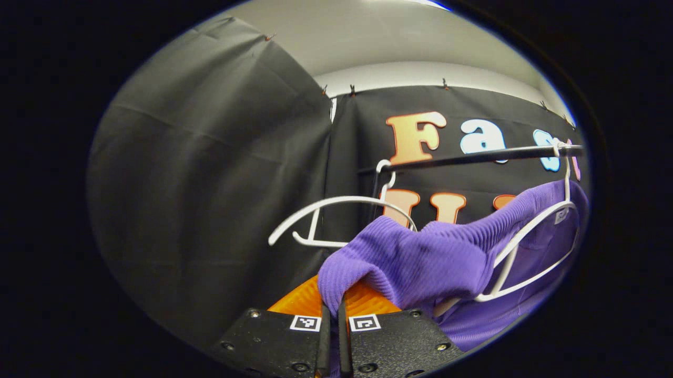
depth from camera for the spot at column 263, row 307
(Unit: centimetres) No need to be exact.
About 44 centimetres.

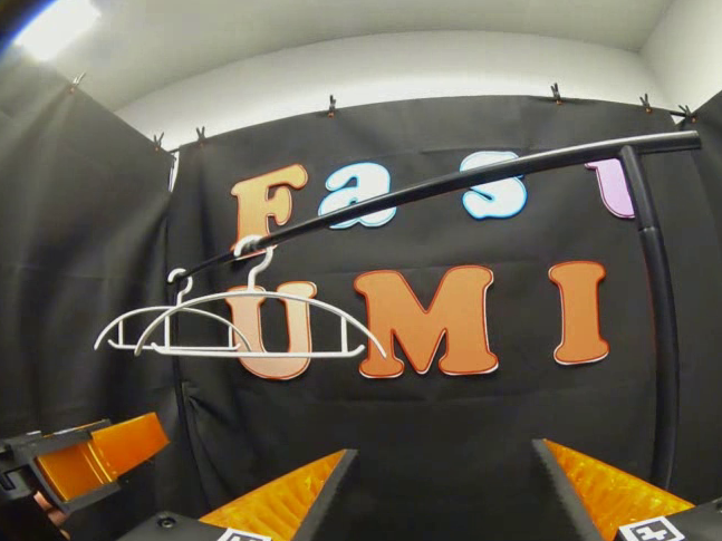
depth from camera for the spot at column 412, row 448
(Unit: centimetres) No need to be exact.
About 89 centimetres.

